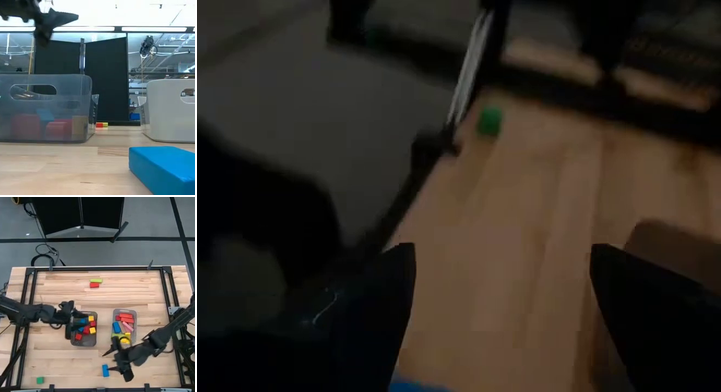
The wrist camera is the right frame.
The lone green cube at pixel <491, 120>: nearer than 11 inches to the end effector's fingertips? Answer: no
